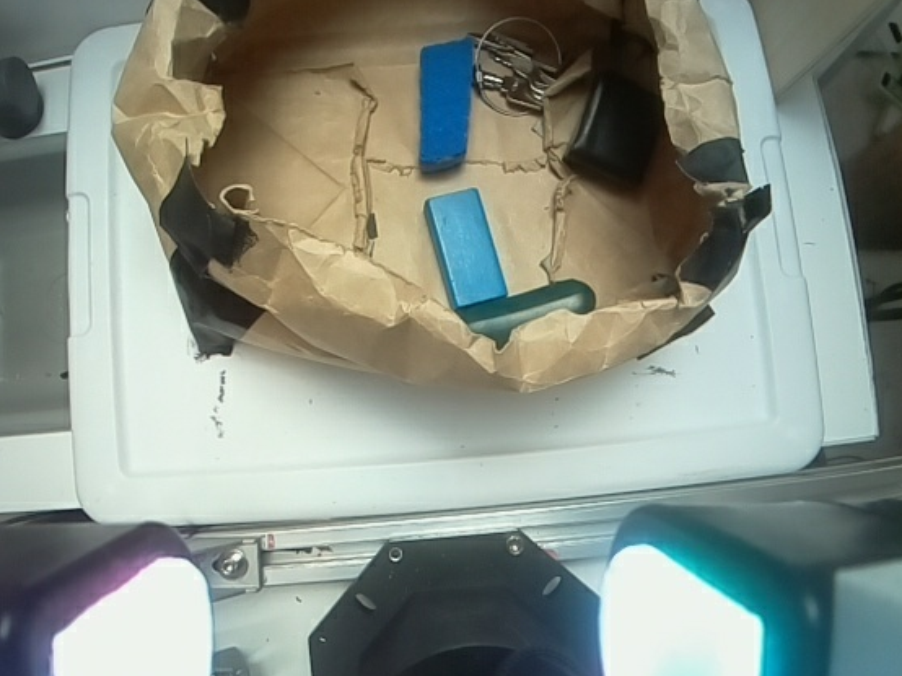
In the real world, the longest dimension of the blue sponge located at [448, 105] is about 3 in.
The span of the blue sponge located at [448, 105] from edge to edge is 1 in.
